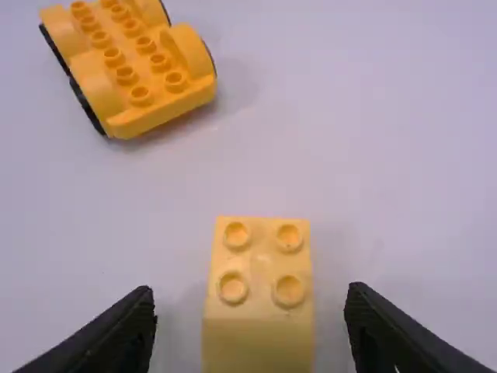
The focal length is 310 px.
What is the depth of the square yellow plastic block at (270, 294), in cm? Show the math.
Physical size ≈ 3.0 cm
Endpoints: (206, 294), (312, 294)
Apparent size = 312 - 206 = 106 px
Distance from the camera = focal length · physical size / apparent size = 310 · 3.0 / 106 = 8.8 cm
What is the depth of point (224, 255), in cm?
9.4
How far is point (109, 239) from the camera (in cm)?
12.2
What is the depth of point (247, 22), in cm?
19.9
